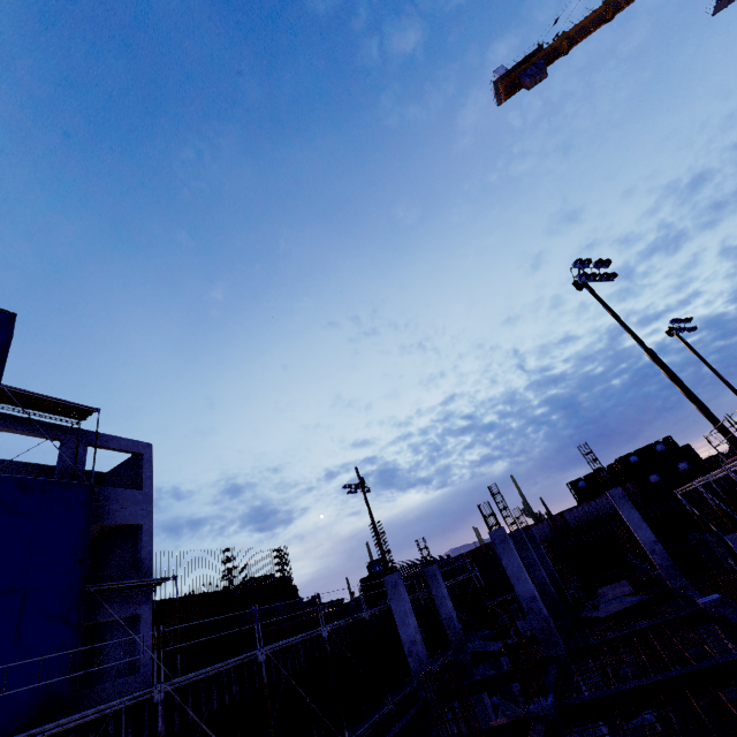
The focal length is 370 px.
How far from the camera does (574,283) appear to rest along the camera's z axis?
21.4 m

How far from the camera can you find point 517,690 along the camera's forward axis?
2269 centimetres

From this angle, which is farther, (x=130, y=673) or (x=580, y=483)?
(x=580, y=483)

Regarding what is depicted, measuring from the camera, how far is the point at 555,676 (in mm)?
10414

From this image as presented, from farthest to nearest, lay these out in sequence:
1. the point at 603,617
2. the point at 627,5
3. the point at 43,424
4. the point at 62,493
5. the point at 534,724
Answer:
the point at 627,5 > the point at 43,424 > the point at 603,617 > the point at 62,493 > the point at 534,724

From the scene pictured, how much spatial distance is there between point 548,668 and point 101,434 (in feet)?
72.4

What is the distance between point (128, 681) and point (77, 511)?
7233 millimetres

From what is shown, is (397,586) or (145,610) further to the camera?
(145,610)

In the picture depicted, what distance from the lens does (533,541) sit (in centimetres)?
2222

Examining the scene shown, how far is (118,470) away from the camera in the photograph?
22297 millimetres

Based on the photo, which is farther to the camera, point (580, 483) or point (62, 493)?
point (580, 483)

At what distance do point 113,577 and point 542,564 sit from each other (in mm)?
22363

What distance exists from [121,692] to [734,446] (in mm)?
27041

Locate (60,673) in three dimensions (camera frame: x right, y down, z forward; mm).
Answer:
(-10247, 10132, 12258)

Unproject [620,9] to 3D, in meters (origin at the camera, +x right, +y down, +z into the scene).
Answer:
(29.87, -42.59, 43.75)

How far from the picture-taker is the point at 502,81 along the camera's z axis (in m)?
46.3

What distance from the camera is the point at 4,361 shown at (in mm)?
15414

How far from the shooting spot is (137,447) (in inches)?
824

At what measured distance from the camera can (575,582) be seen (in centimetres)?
3092

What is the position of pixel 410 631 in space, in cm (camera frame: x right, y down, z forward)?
(167, 1047, 1466)

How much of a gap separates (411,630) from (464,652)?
5.32 metres

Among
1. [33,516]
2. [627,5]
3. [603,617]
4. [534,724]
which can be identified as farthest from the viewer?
[627,5]

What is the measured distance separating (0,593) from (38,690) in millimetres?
3258
